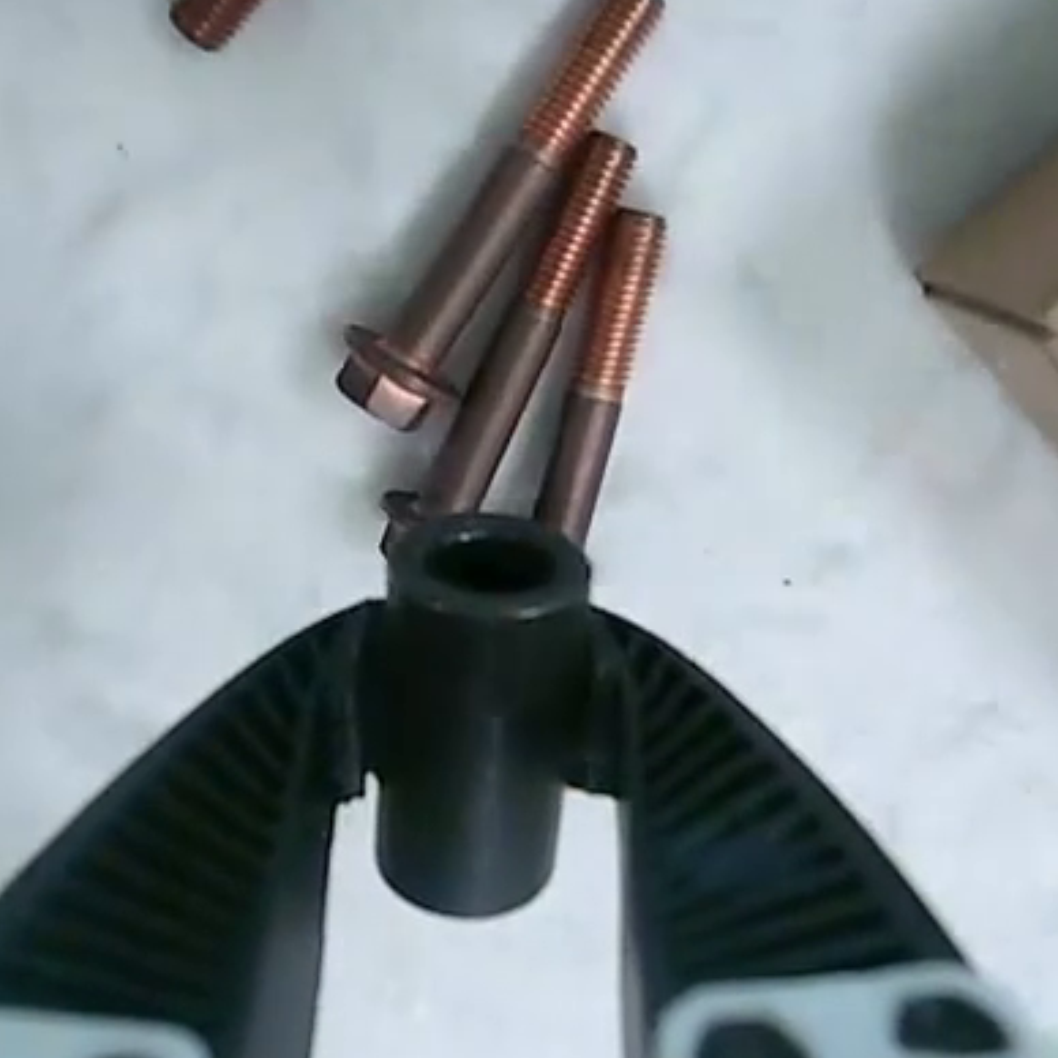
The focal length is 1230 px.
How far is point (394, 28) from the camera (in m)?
0.18
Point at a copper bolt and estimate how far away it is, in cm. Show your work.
Location: (394, 377)
Endpoints: (374, 416), (576, 39)
Size in pixels = √((576 − 374)² + (416 − 39)²) = 428 px
Physical size ≈ 6.3 cm
Depth = focal length × physical size / size in pixels = 1230 × 6.3 / 428 = 18.1 cm
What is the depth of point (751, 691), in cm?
21.7
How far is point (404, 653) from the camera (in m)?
0.12
